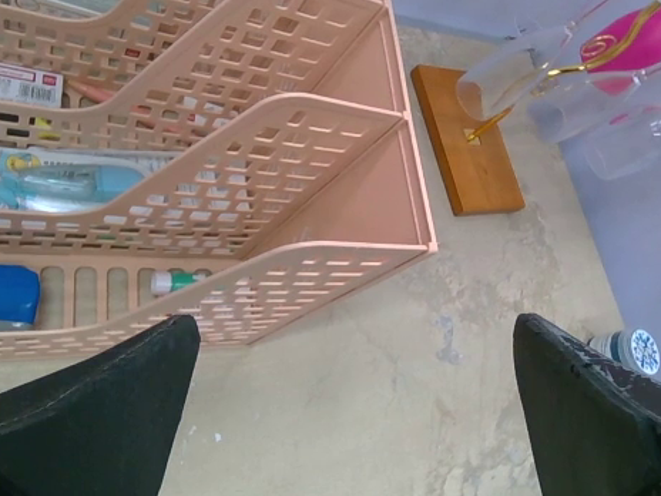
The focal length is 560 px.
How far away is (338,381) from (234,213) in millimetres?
215

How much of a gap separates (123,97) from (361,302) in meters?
0.31

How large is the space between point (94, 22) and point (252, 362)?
0.31m

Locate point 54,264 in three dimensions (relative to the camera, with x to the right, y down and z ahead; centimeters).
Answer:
(-21.6, 1.3, 45.7)

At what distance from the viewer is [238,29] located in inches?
13.63

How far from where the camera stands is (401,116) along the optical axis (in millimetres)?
311

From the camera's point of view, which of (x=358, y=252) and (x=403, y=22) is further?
(x=403, y=22)

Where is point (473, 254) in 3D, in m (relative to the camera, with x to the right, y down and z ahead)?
(0.182, 0.008, 0.692)

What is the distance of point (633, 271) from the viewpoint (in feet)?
2.63

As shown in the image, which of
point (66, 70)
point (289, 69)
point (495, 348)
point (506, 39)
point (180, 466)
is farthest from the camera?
point (506, 39)

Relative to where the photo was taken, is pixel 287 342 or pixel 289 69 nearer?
pixel 289 69

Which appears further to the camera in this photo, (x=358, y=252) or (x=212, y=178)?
(x=212, y=178)

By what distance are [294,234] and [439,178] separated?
1.080 feet

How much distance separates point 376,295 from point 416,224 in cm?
30.7

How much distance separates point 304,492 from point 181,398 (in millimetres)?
397

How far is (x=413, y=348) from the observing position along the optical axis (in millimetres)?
602

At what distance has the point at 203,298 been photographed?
1.085 feet

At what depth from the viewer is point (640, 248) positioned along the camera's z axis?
2.597 ft

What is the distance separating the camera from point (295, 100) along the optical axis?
11.23 inches

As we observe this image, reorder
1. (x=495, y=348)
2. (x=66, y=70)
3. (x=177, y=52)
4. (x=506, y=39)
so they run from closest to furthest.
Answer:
(x=177, y=52) → (x=66, y=70) → (x=495, y=348) → (x=506, y=39)

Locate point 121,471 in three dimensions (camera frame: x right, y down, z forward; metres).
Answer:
(-0.039, 0.042, 0.109)

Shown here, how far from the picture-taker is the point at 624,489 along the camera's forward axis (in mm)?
79

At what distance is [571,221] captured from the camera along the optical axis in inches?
32.15
